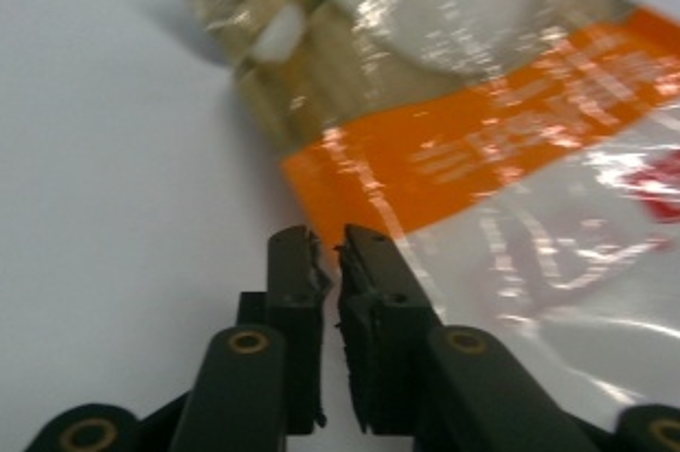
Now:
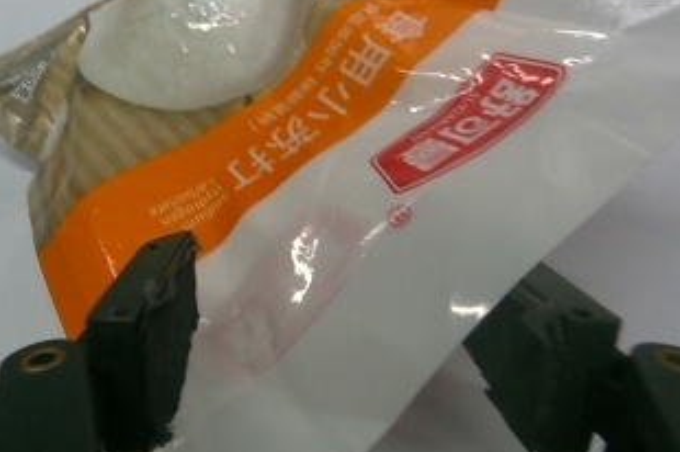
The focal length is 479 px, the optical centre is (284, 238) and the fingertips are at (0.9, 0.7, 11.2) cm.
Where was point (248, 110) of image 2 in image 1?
[484, 88]
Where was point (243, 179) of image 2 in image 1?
[490, 153]
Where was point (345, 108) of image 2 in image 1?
[585, 121]
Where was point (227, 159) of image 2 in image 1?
[470, 128]
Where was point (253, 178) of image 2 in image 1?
[500, 156]
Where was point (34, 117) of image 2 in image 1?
[234, 7]
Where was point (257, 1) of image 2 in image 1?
out of view
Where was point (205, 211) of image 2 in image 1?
[455, 172]
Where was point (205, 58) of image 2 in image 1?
[447, 22]
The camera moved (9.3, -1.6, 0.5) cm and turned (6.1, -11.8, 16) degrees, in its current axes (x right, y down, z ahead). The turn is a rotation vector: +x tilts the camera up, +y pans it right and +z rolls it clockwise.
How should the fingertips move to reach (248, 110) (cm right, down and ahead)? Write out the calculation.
In image 1: (484, 88)
Lens distortion: small
Corrected for the turn = (484, 88) rotated by (-6.1, 11.8, -16) degrees = (553, 63)
Shift in x = 553 − 248 = 305 px
Pixels from centre = 553 − 284 = 269 px
Depth = (focal length × move right − pixels from centre × move ahead) ÷ shift = (479 × 9.3 − 269 × 0.5) ÷ 305 = (4454.7 − 134.5) ÷ 305 = 4320.2 ÷ 305 = 14.2 cm
Right of the camera = (x − centre x) × depth ÷ focal length = (248 − 284) × 14.2 ÷ 479 = -1.1 cm
Down from the camera = (y − centre y) × depth ÷ focal length = (110 − 238) × 14.2 ÷ 479 = -3.8 cm
From the fingertips = (right, down, depth) − fingertips = (-1.1, -3.8, 14.2) − (0.9, 0.7, 11.2) = (-2.0, -4.5, 3.0) cm
Is that point where the fingertips would close? no
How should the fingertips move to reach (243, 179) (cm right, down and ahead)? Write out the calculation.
In image 1: (490, 153)
Lens distortion: small
Corrected for the turn = (490, 153) rotated by (-6.1, 11.8, -16) degrees = (584, 125)
Shift in x = 584 − 243 = 341 px
Pixels from centre = 584 − 284 = 300 px
Depth = (focal length × move right − pixels from centre × move ahead) ÷ shift = (479 × 9.3 − 300 × 0.5) ÷ 341 = (4454.7 − 150) ÷ 341 = 4304.7 ÷ 341 = 12.6 cm
Right of the camera = (x − centre x) × depth ÷ focal length = (243 − 284) × 12.6 ÷ 479 = -1.1 cm
Down from the camera = (y − centre y) × depth ÷ focal length = (179 − 238) × 12.6 ÷ 479 = -1.6 cm
From the fingertips = (right, down, depth) − fingertips = (-1.1, -1.6, 12.6) − (0.9, 0.7, 11.2) = (-2.0, -2.3, 1.4) cm
Is that point where the fingertips would close? no
